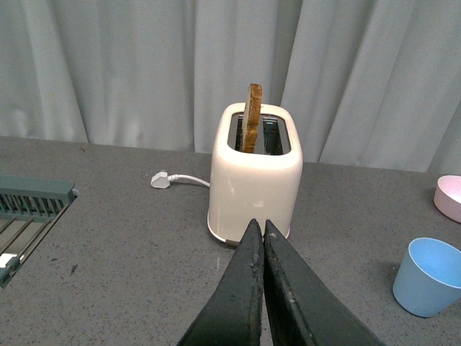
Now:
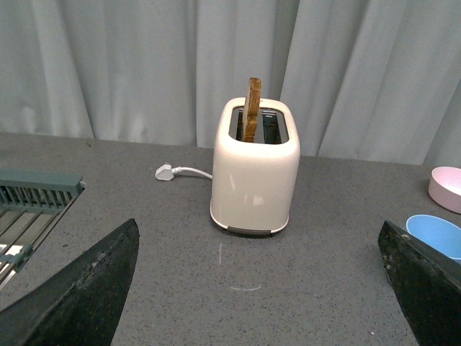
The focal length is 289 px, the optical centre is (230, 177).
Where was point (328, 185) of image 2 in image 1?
[330, 194]
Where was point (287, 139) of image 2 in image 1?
[289, 149]
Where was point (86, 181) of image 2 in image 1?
[78, 188]
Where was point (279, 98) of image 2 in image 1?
[280, 102]
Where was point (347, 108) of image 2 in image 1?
[350, 114]
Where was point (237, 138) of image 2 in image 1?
[236, 146]
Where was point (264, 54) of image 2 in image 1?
[265, 57]
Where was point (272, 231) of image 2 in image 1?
hidden
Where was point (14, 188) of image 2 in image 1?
[3, 195]
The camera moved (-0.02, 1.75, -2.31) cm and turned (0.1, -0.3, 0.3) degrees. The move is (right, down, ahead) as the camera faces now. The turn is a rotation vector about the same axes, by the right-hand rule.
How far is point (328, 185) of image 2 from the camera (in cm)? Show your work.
In image 1: (330, 194)
Lens distortion: small
With the camera's turn undone = (330, 194) rotated by (-0.1, 0.3, -0.3) degrees = (332, 194)
Disparity in y = 194 - 185 = 9 px, too small to triangulate
Depth by eye ≈ 62.3 cm
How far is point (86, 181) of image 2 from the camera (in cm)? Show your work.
In image 1: (78, 188)
Lens distortion: small
With the camera's turn undone = (78, 188) rotated by (-0.1, 0.3, -0.3) degrees = (80, 189)
Disparity in y = 189 - 181 = 8 px, too small to triangulate
Depth by eye ≈ 59.7 cm
